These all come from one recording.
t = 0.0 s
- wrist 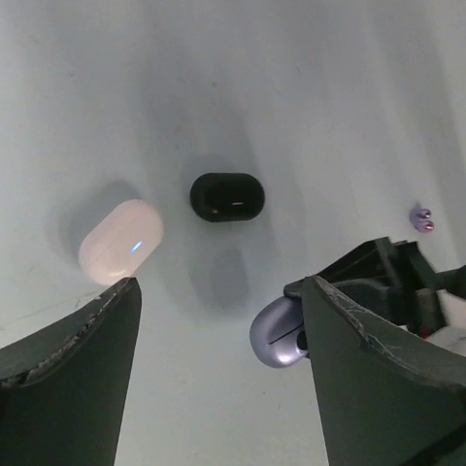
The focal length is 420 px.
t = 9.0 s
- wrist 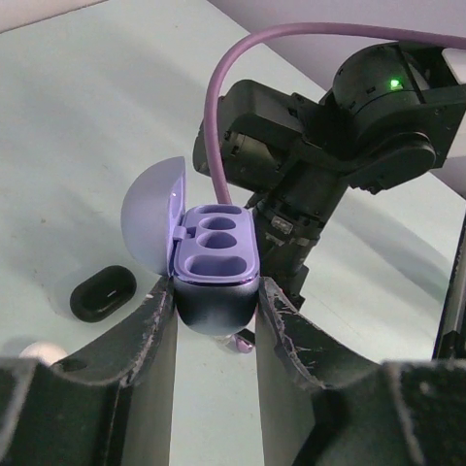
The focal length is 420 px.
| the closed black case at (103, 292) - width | 39 millimeters |
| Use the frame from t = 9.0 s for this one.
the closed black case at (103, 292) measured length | 64 millimeters |
